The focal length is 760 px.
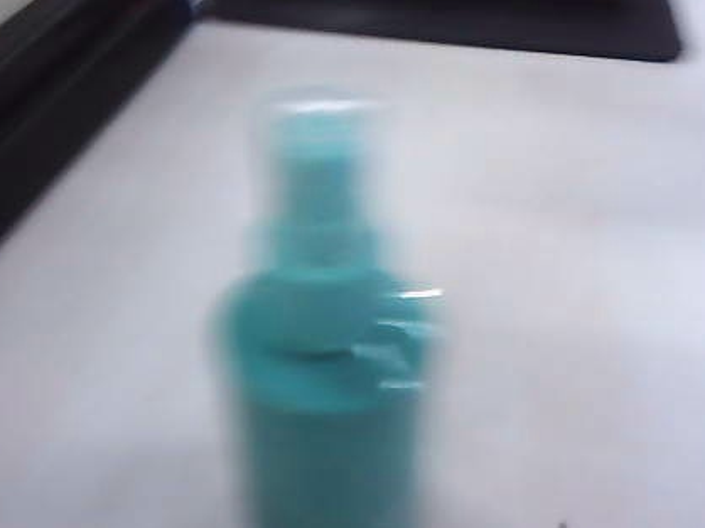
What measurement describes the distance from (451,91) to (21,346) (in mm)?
230

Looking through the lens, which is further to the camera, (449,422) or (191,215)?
(191,215)

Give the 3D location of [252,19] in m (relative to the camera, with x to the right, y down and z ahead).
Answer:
(-0.057, -0.138, 0.431)

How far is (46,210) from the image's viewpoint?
299 mm

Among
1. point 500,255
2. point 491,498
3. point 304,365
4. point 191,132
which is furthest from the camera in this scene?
point 191,132

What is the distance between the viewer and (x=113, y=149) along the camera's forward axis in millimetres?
333

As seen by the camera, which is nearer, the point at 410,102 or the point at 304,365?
the point at 304,365

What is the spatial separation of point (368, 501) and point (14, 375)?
13.1 cm

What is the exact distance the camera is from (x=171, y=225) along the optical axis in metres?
0.294

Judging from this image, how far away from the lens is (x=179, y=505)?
8.00 inches

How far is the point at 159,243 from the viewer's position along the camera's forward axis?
285 millimetres

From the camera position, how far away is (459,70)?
0.393 m

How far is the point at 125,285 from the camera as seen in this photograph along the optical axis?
0.267 meters

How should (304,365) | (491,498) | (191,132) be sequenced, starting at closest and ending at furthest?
(304,365) → (491,498) → (191,132)

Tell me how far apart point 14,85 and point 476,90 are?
20.9cm

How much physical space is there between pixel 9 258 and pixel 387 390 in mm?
189

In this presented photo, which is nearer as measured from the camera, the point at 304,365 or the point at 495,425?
the point at 304,365

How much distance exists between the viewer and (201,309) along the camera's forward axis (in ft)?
0.850

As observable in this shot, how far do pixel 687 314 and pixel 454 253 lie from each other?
81mm

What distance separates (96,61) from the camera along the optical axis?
343 mm

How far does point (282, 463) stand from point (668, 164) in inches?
9.52

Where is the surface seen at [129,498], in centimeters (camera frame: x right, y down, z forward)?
(-6.0, 6.2, 20.4)

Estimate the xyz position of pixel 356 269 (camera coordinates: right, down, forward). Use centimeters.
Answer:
(0.1, 0.1, 13.9)
